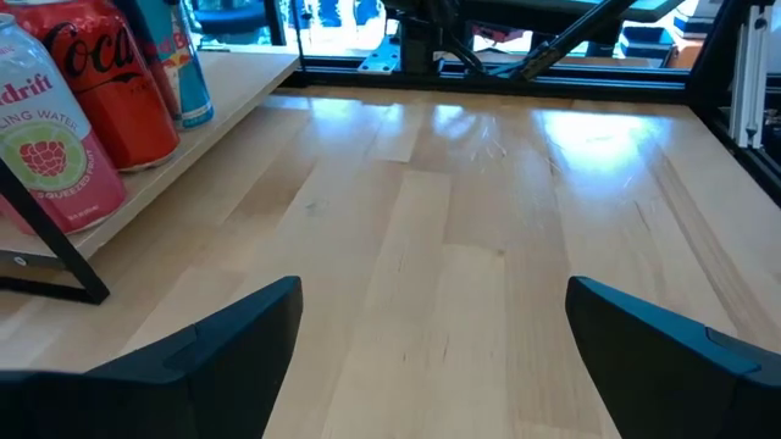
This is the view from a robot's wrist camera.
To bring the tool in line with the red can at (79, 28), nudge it left.
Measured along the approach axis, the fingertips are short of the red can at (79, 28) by 17.0 centimeters.
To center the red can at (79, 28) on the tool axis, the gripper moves 20.4 centimeters to the left and 8.6 centimeters up.
